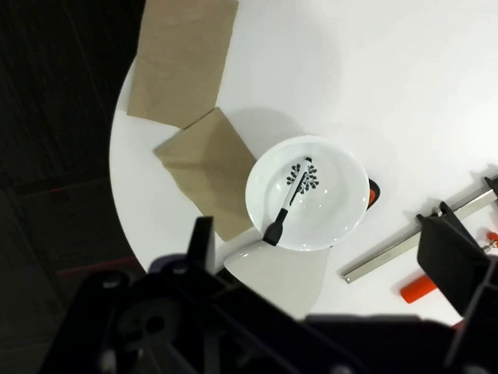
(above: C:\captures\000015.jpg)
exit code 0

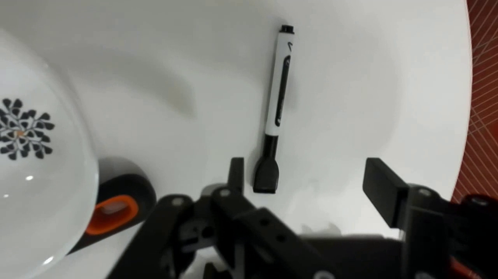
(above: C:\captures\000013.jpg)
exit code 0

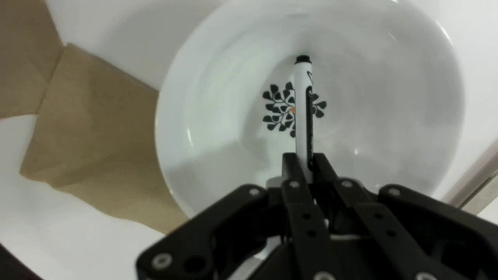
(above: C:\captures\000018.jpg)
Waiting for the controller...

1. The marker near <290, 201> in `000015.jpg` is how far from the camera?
It's about 47.5 cm away.
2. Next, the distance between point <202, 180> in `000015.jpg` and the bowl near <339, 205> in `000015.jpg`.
Somewhere around 18.3 cm.
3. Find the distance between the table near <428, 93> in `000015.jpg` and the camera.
I'd say 47.6 cm.
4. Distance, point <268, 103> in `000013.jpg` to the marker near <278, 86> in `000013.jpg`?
It comes to 1.4 cm.
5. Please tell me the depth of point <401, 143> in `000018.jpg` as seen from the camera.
The depth is 16.3 cm.
